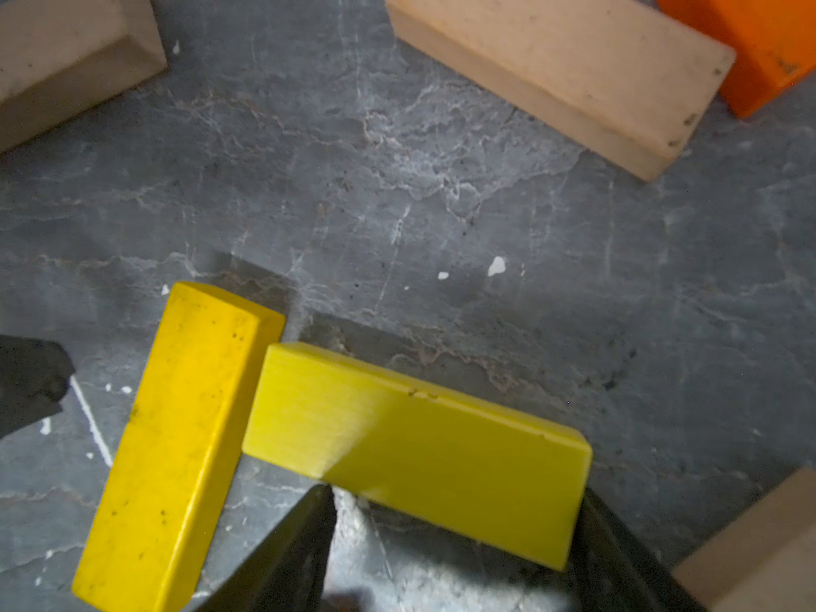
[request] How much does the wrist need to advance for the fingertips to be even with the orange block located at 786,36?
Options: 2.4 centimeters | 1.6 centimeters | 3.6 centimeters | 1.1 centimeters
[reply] 3.6 centimeters
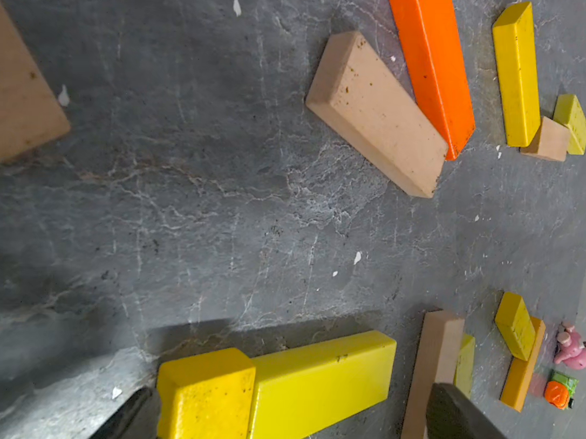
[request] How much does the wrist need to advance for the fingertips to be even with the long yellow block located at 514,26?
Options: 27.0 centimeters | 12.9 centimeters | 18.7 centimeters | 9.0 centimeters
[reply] 18.7 centimeters
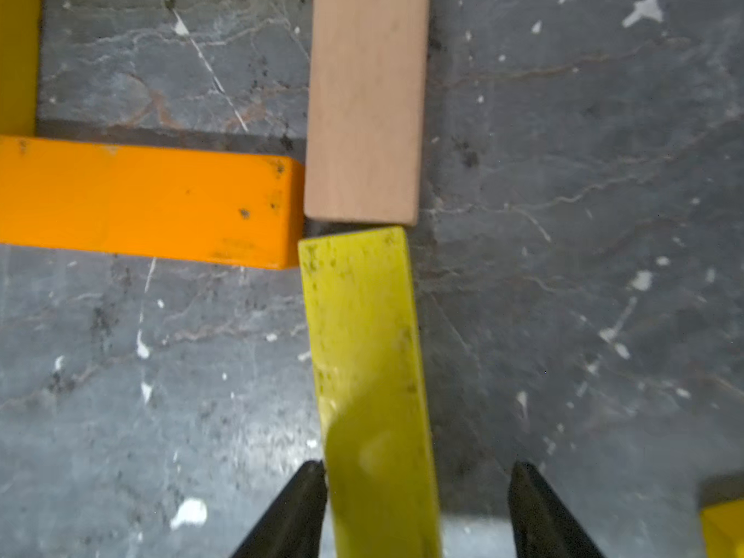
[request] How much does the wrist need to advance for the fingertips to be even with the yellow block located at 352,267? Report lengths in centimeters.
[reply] 2.4 centimeters.
